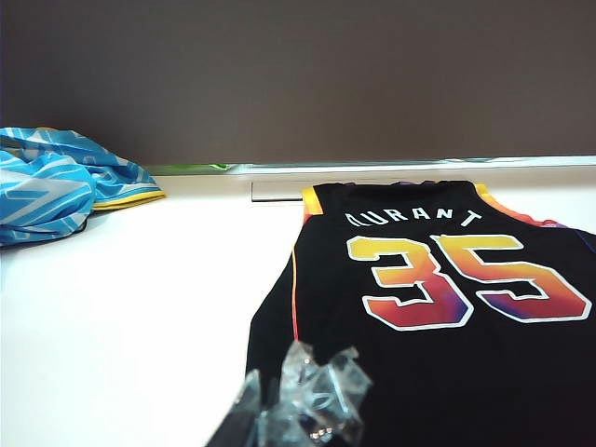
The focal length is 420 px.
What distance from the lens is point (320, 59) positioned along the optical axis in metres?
0.696

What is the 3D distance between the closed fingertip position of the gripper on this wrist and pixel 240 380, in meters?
0.261

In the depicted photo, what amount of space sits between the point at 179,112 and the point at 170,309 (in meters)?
0.438

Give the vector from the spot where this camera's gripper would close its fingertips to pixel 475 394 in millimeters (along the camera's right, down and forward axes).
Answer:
(135, 88, 221)

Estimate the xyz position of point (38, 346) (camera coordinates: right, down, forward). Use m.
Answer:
(-0.235, 0.108, 0.373)

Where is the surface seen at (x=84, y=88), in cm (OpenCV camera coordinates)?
(-37.7, -23.3, 72.4)

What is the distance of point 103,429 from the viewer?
0.297m

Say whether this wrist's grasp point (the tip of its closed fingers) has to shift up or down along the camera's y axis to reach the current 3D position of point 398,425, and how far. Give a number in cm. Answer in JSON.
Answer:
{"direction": "down", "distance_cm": 10.2}

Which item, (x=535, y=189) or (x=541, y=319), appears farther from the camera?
(x=535, y=189)

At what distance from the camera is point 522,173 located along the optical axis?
0.779 meters

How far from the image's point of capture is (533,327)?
385mm

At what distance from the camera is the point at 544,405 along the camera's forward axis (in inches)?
12.02

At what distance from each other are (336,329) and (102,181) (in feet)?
1.553

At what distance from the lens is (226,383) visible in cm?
33.4

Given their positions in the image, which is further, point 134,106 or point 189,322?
point 134,106

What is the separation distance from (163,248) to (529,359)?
0.420 m

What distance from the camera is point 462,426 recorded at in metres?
0.292

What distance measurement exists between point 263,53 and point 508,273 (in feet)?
1.634

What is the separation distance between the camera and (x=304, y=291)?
44.5 cm

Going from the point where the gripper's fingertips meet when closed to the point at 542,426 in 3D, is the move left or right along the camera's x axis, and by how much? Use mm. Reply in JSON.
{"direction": "right", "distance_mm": 171}

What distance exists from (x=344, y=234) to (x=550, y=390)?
11.89 inches

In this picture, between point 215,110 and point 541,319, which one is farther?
point 215,110

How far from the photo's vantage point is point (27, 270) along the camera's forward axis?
0.490 metres

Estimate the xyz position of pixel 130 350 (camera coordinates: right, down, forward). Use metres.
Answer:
(-0.152, 0.109, 0.368)

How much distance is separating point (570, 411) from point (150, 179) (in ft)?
2.191
